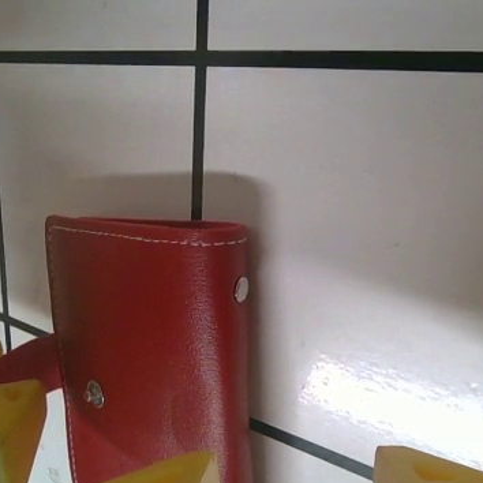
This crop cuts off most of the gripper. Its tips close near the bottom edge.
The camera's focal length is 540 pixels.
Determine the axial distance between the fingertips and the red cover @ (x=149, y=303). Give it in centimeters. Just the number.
5.3
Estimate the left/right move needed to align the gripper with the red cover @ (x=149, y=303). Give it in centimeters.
3.7 left
